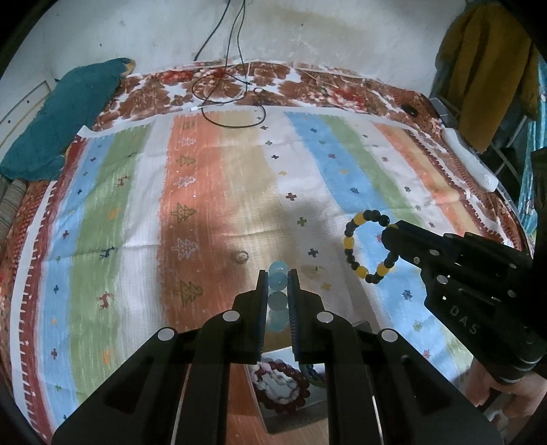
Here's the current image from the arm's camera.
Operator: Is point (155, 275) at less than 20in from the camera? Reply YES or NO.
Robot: YES.
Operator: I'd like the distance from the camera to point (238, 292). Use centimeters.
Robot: 26.4
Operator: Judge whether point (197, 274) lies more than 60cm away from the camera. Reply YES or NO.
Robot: NO.
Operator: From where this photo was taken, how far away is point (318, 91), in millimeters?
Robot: 679
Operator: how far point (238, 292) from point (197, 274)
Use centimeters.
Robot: 6.2
